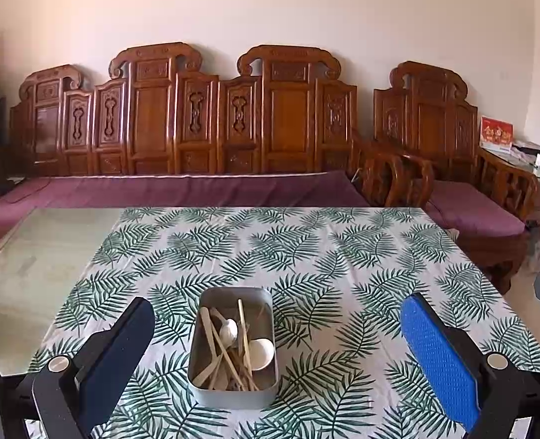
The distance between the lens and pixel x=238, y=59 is 1378 mm.
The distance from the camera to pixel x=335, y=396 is 388 mm.
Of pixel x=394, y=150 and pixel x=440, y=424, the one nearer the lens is pixel x=440, y=424.
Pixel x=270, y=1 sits 1269 mm from the camera.
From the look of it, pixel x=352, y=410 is 364 mm from the camera.
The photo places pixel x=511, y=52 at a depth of 1322 mm.
